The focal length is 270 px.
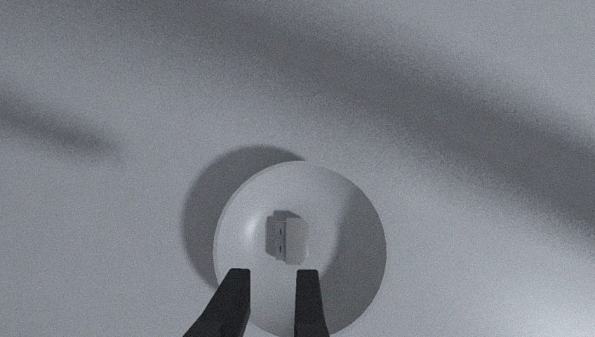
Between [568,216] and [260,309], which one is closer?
[260,309]

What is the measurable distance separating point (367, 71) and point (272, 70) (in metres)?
0.089

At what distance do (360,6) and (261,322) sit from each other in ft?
0.955

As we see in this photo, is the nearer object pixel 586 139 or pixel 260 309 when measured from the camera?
pixel 260 309

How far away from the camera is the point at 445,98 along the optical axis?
0.243m

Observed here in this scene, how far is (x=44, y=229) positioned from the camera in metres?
0.232

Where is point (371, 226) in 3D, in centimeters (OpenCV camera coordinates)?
(5.8, 4.5, 20.7)

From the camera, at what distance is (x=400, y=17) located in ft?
0.841

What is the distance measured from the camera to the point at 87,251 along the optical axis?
0.750 ft

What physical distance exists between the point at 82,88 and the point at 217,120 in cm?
13.5

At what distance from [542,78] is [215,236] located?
31.9cm

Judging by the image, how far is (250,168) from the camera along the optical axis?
237 millimetres

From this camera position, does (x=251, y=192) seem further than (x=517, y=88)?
No

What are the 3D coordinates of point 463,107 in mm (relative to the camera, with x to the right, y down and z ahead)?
(151, -56, 241)

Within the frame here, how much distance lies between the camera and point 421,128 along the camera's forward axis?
0.784 ft

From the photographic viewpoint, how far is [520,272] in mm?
219

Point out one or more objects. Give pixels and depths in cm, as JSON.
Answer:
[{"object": "bowl", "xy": [332, 244], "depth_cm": 22.1}, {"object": "plug", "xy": [292, 240], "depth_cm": 21.3}]

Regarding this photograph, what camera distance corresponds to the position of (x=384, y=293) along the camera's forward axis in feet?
0.717
